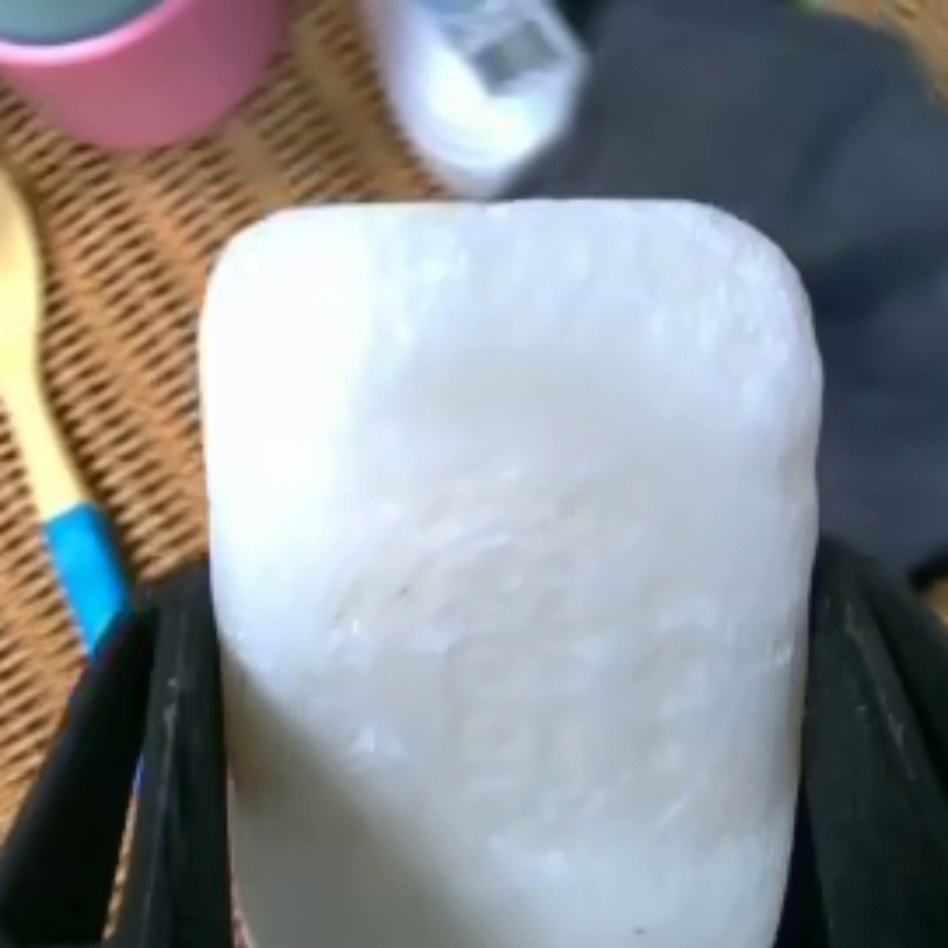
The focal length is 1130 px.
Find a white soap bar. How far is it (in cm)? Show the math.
Position in the image: (512, 379)
Edge pixels: (218, 610), (806, 610)
Apparent size = 806 - 218 = 588 px
Physical size ≈ 5.5 cm
Depth = focal length × physical size / apparent size = 1130 × 5.5 / 588 = 10.6 cm
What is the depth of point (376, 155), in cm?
29.6
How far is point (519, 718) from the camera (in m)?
0.104
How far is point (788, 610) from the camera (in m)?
0.105
